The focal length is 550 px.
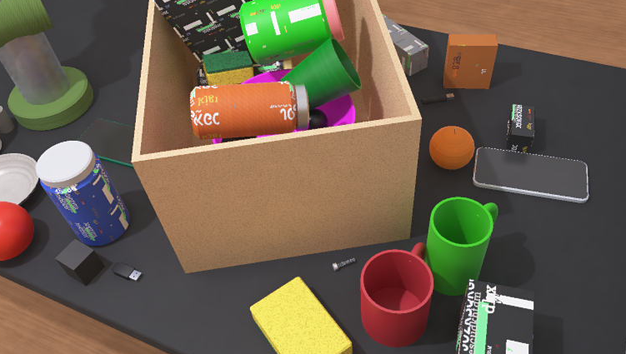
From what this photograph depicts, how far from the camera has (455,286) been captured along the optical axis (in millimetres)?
664

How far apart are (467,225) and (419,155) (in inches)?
7.41

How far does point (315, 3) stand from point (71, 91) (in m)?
0.49

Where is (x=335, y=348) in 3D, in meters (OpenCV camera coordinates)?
(0.025, 0.190, 0.614)

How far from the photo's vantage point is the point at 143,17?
3.714 feet

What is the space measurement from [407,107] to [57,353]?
1.14 metres

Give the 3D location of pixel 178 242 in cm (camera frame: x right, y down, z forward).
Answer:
(-16.4, 8.0, 67.7)

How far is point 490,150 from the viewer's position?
0.82m

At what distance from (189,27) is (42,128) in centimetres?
32.9

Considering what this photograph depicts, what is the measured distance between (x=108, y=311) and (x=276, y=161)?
309 millimetres

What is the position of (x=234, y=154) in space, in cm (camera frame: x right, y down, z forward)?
(-8.1, -2.3, 57.4)

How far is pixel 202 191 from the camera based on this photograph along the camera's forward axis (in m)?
0.61

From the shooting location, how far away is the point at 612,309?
25.72 inches

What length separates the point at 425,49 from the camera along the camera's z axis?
92.9 centimetres

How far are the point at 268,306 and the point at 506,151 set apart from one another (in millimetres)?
419

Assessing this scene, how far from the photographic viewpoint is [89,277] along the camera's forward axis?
728 mm

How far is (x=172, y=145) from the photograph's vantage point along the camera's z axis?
72.8cm

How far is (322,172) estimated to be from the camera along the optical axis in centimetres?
61.3
